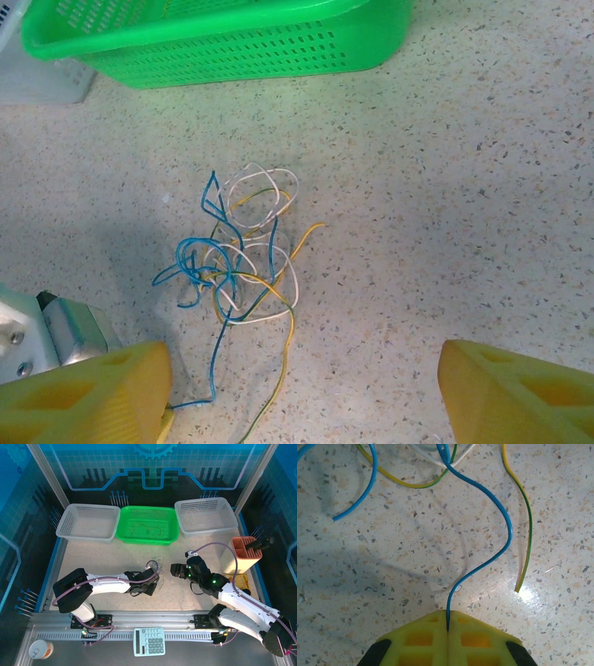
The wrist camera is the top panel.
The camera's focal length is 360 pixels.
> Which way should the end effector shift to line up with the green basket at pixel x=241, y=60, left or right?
The green basket at pixel x=241, y=60? left.
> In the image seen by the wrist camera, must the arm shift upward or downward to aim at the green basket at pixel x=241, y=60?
Up.
